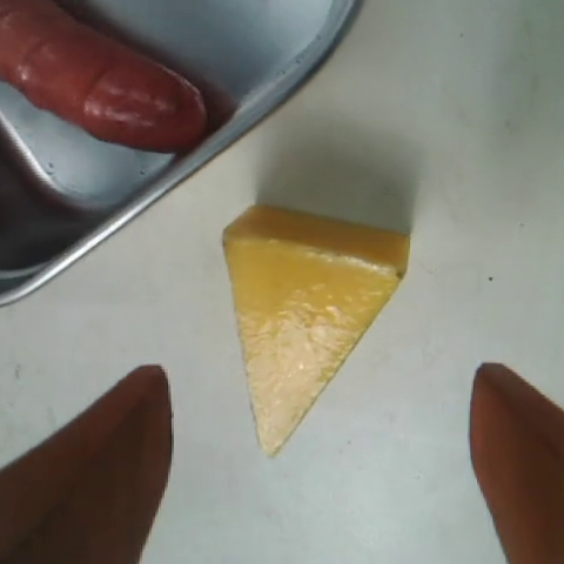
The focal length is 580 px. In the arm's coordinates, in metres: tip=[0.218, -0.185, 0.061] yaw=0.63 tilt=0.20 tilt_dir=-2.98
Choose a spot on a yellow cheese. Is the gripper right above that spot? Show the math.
Yellow cheese: at (309, 306)
Where the gripper would land: (342, 344)
Error right in the picture ≈ -0.009 m
Error up in the picture ≈ 0.010 m
Picture right, in the arm's axes = (cos(yaw), sin(yaw)) = (cos(0.63), sin(0.63)) = (0.808, 0.589)
Picture up, in the arm's axes = (-sin(yaw), cos(yaw)) = (-0.589, 0.808)
Move = error right · picture right + error up · picture up = -0.009 · (0.808, 0.589) + 0.010 · (-0.589, 0.808) = (-0.013, 0.003) m
Goal = tip + move = (0.218, -0.185) + (-0.013, 0.003) = (0.205, -0.182) m
Length of the move = √((-0.013)² + 0.003²) = 0.013 m
Lined up (within 0.02 m)? 0.013 < 0.02, so yes
